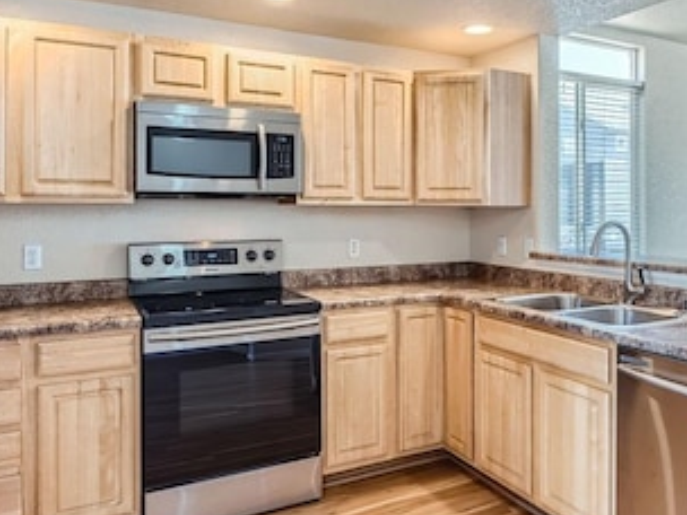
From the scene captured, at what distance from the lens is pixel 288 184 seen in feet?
10.9

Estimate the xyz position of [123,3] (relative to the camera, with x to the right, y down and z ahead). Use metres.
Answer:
(-1.08, -1.27, 3.21)

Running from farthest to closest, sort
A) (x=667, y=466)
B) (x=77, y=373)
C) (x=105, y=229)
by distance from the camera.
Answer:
1. (x=105, y=229)
2. (x=77, y=373)
3. (x=667, y=466)

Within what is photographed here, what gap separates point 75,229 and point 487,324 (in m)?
2.05

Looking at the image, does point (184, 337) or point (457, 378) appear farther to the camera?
point (457, 378)

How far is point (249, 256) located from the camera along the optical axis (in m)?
3.55

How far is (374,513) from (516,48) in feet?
8.77

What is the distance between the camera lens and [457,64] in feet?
13.5

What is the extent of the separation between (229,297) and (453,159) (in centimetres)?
144

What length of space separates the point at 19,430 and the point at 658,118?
15.2 ft

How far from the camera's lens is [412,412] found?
11.3 ft

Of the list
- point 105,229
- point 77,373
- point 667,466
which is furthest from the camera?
point 105,229

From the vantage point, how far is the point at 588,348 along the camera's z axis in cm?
245

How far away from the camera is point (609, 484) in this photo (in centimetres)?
242

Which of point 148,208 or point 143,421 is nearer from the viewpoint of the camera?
point 143,421

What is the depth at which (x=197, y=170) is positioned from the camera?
3141 mm

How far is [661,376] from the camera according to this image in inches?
84.6

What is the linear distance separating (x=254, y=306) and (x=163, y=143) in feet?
2.84

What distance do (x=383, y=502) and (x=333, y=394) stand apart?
55 centimetres

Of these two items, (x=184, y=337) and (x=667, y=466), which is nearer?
(x=667, y=466)

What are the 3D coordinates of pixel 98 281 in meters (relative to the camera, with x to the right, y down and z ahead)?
(-1.17, 0.10, 3.31)

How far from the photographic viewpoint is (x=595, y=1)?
2.91m

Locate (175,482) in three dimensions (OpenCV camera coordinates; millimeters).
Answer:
(-684, 927, 2903)
